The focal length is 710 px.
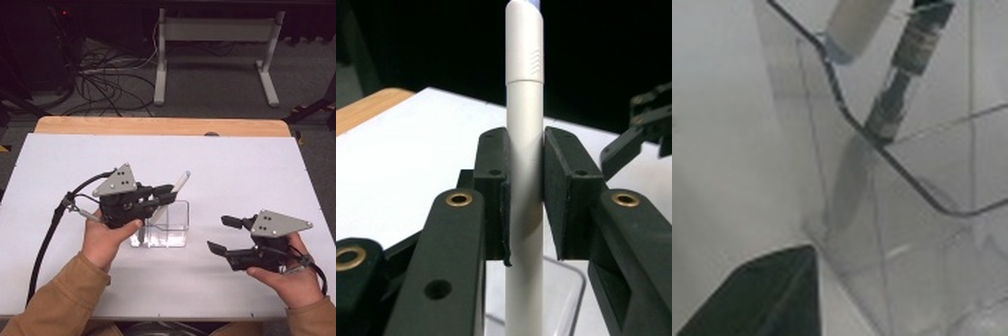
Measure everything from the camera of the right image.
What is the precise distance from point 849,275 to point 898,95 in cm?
6.4

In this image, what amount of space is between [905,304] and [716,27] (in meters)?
0.307

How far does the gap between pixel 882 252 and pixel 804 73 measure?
0.186ft

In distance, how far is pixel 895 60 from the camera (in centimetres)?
23.0

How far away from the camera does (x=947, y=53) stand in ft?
0.778

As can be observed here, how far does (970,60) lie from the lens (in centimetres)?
24.0

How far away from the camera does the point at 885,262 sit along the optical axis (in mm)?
203

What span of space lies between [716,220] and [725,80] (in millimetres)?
122

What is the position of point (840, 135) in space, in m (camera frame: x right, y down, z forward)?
(0.001, -0.009, 0.202)

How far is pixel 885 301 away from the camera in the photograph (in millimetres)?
217

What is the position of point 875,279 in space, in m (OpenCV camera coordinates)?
(0.011, 0.035, 0.219)

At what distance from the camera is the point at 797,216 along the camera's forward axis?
302mm

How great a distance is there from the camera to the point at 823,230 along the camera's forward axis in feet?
0.845

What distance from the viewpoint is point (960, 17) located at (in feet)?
0.760

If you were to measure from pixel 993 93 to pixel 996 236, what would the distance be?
0.085m

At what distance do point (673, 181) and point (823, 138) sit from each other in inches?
5.43

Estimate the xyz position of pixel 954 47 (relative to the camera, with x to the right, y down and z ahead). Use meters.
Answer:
(0.038, -0.039, 0.237)

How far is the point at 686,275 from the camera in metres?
0.280
